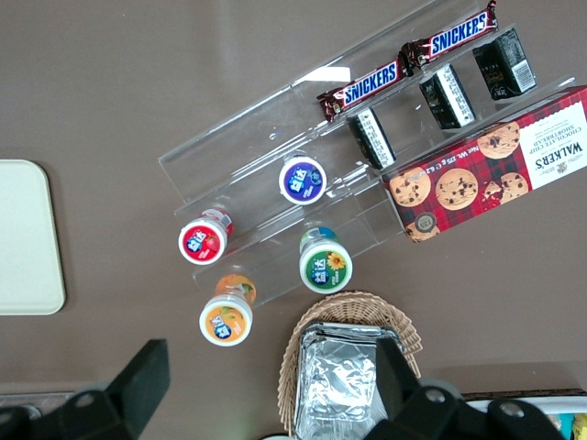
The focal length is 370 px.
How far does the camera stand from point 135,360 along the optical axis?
12.2 centimetres

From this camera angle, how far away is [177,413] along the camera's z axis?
659mm

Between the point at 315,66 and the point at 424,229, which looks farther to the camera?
the point at 315,66

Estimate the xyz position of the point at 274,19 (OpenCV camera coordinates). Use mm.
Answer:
(-35, -284, 525)

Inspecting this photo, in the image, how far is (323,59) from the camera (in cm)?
53.6

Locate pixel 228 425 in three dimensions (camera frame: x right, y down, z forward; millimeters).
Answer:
(-128, 379, 664)

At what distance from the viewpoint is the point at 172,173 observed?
22.26 inches

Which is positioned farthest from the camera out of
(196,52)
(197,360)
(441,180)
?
(197,360)

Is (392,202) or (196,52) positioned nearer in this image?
(392,202)

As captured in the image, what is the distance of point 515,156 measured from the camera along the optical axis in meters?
0.38

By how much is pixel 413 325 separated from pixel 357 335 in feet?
0.35

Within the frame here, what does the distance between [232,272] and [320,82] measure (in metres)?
0.31

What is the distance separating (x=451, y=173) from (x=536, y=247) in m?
0.33

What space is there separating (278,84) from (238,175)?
148 mm

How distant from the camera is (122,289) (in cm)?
60.9

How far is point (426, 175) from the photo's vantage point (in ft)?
1.27

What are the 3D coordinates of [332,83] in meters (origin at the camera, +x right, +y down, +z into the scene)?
(0.049, -0.198, 0.539)

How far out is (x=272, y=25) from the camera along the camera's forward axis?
1.727ft

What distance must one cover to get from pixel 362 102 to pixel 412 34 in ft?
0.58

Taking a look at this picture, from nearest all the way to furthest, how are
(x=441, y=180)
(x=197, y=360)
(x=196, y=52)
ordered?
(x=441, y=180) → (x=196, y=52) → (x=197, y=360)

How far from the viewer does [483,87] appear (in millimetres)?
520

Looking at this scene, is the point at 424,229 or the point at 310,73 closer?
the point at 424,229

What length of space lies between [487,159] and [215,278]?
0.40 meters
